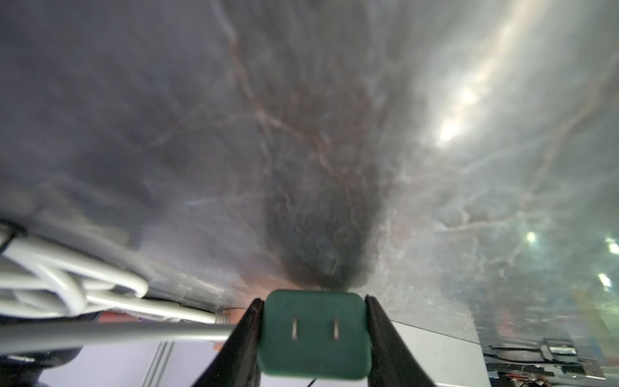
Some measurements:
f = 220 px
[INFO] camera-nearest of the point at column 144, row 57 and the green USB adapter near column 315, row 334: point at column 144, row 57
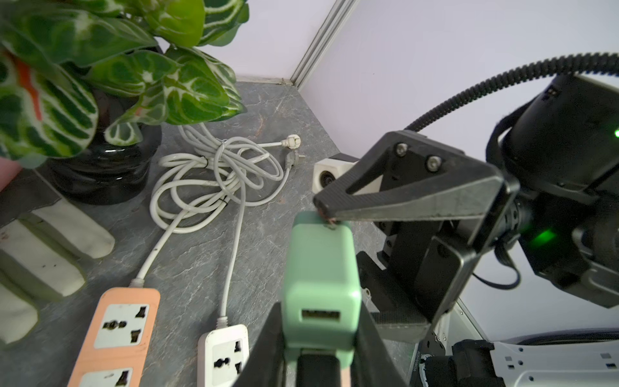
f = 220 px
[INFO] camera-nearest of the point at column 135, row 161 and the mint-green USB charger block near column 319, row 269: mint-green USB charger block near column 319, row 269
